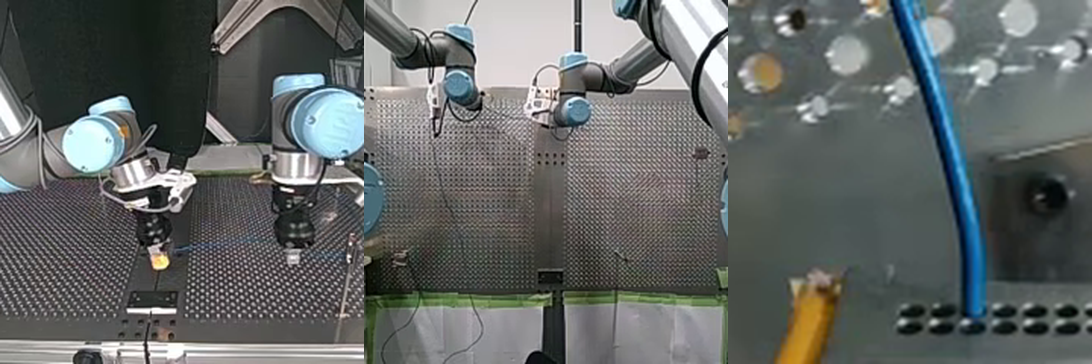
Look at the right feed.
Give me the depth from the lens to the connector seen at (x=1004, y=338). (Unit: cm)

11.1 centimetres

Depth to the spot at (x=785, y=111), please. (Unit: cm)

22.7 centimetres

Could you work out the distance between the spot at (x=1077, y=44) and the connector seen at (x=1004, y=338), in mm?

124 millimetres

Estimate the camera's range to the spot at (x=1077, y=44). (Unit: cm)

22.2 centimetres

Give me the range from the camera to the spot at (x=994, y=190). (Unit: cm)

22.6 centimetres

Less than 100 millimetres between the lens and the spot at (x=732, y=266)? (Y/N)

N

